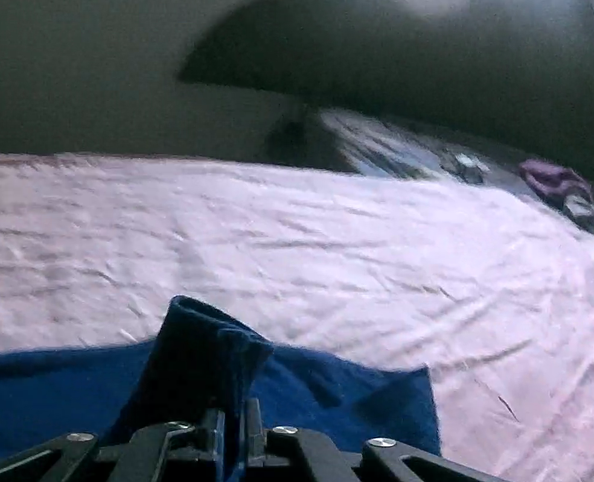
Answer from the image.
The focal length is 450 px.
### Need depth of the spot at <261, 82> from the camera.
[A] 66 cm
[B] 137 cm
[B] 137 cm

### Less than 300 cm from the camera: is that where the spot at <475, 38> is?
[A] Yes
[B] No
[A] Yes

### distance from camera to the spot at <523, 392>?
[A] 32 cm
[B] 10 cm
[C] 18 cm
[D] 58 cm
[A] 32 cm

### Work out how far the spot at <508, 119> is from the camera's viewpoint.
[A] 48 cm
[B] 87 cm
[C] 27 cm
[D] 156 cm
[D] 156 cm

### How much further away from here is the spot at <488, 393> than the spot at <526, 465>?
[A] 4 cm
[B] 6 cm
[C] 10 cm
[B] 6 cm

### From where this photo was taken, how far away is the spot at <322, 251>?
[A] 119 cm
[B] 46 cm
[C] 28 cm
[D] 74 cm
[B] 46 cm

